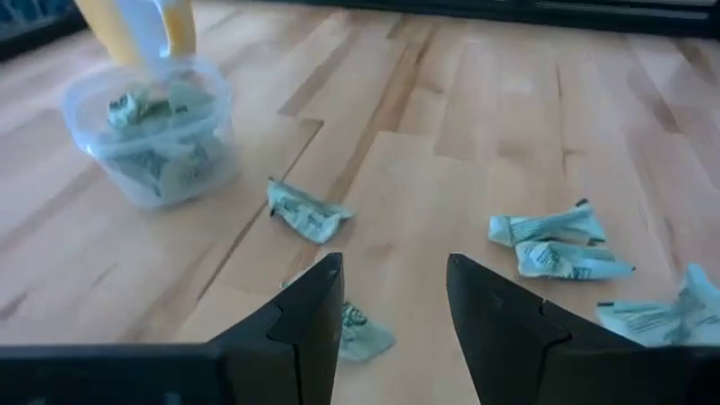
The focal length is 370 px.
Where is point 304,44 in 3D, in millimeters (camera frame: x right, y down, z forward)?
(-64, -177, 398)

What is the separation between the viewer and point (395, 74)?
13.54 inches

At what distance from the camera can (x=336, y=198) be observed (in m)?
0.223

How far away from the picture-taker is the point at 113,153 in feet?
0.579

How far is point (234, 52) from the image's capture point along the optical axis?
386 millimetres

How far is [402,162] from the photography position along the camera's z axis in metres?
0.248

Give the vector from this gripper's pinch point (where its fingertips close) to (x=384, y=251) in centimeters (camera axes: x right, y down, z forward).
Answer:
(0.1, 0.5, 8.4)

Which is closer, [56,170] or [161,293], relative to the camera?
[161,293]

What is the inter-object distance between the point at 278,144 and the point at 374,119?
3.03 inches

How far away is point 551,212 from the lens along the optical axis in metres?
0.213

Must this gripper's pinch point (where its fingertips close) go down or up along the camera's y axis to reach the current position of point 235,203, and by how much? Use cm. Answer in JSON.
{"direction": "up", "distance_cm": 2.1}

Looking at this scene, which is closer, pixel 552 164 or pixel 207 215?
pixel 207 215

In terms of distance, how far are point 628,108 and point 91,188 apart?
1.326 ft

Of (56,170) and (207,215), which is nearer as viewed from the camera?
(207,215)

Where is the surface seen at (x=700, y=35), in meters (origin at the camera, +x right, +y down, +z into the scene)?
(0.374, -0.189, 0.401)

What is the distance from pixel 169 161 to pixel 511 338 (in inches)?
7.51

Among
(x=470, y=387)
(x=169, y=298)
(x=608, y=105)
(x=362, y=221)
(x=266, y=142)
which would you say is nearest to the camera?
(x=470, y=387)

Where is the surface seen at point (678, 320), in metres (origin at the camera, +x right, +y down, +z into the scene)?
(0.135, 0.049, 0.154)

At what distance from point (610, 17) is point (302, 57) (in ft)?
1.165

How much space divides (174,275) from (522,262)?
0.571 ft

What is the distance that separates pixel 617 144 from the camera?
261mm

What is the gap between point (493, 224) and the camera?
19.8 cm

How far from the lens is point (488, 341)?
78 millimetres

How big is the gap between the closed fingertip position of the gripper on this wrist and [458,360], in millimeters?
69

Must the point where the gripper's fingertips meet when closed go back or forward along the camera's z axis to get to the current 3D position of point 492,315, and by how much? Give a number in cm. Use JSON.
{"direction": "back", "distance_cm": 3.3}

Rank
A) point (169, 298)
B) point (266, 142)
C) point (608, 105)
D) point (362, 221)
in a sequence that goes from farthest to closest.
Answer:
point (608, 105) → point (266, 142) → point (362, 221) → point (169, 298)

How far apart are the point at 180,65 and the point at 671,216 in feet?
1.042
